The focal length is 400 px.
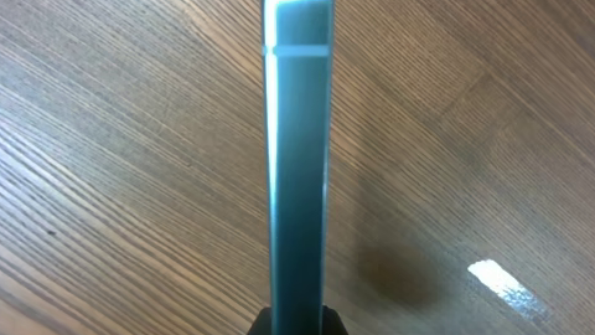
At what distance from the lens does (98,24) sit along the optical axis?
243mm

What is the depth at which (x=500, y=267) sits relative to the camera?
0.299m

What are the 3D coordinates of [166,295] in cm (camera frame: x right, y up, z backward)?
(-9.8, -9.6, -29.6)

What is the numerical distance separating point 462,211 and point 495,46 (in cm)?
11.2

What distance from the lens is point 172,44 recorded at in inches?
9.76

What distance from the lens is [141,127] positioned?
261mm

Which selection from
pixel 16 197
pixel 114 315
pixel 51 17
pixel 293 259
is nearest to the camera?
pixel 293 259

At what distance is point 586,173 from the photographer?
28.0 cm

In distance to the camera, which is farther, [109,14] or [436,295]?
[436,295]

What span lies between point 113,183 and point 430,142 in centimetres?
21.5

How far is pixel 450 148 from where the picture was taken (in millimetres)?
272

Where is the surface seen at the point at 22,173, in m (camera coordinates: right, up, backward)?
(-0.182, -0.004, -0.266)

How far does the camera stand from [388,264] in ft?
0.967

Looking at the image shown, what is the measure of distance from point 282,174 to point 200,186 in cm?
22.2

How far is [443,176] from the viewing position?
27.7 cm

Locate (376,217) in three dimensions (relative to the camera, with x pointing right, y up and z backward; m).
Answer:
(0.056, -0.036, -0.284)

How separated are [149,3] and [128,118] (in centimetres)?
7.1

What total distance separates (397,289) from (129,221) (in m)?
0.202

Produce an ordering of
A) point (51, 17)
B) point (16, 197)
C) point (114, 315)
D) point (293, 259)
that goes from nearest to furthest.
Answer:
point (293, 259) → point (51, 17) → point (16, 197) → point (114, 315)

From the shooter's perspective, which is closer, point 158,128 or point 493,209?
point 158,128

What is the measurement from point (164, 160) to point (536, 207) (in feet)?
0.865

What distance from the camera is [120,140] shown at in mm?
263
